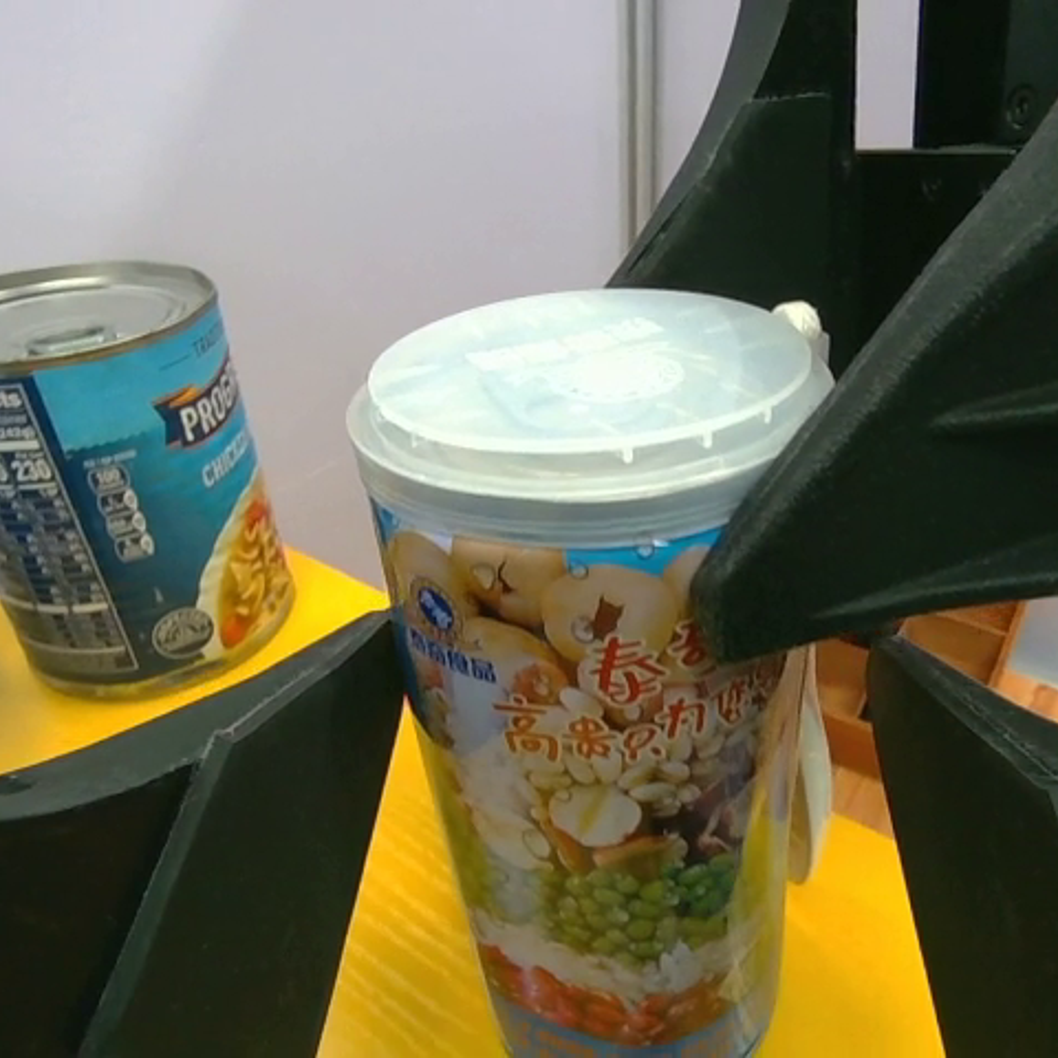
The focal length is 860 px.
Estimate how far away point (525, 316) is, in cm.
13.0
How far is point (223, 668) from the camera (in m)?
0.275
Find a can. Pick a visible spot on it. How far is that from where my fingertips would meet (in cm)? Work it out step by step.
Where the fingertips would meet: at (637, 644), depth ≈ 14.9 cm
Can: at (87, 435), depth ≈ 22.0 cm
Ahead = object depth - fingertip depth = 22.0 - 14.9 = 7.1 cm
Right of the fingertips ≈ -14.3 cm
Down from the fingertips ≈ -4.5 cm
Straight-line distance = √(ahead² + right² + down²) = √(7.1² + (-14.3)² + (-4.5)²) = 16.6 cm
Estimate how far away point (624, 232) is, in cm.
84.7
